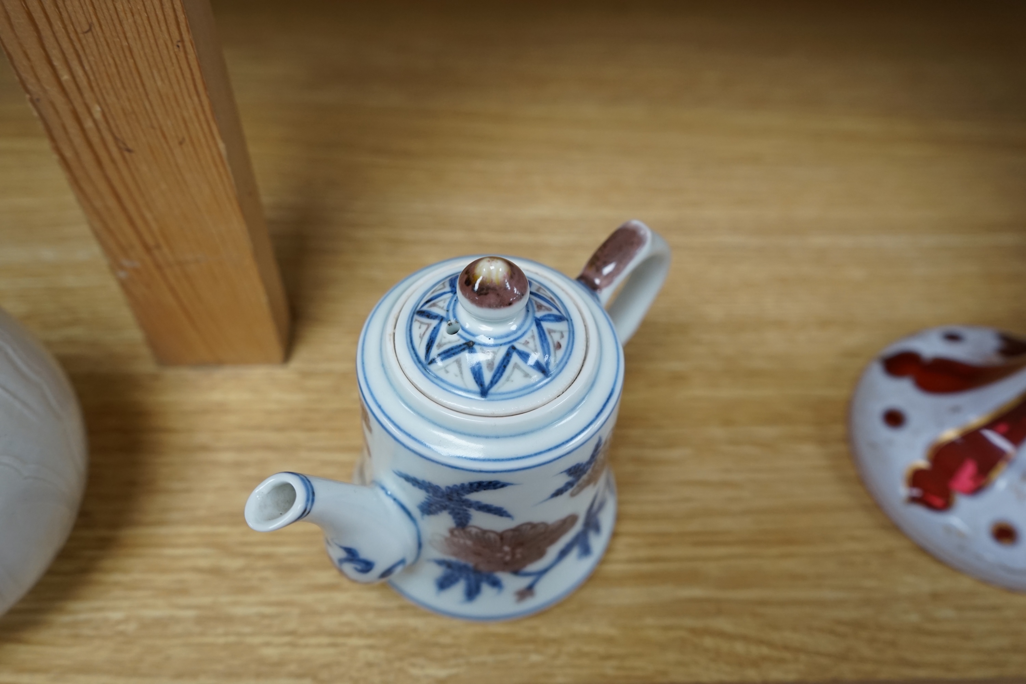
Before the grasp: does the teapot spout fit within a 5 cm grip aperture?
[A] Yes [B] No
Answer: [A] Yes
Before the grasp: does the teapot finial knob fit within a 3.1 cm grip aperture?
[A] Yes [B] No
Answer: [A] Yes
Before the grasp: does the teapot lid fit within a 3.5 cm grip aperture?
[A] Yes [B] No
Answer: [B] No
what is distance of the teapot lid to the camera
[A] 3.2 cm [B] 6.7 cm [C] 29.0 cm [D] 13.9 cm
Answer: [C] 29.0 cm
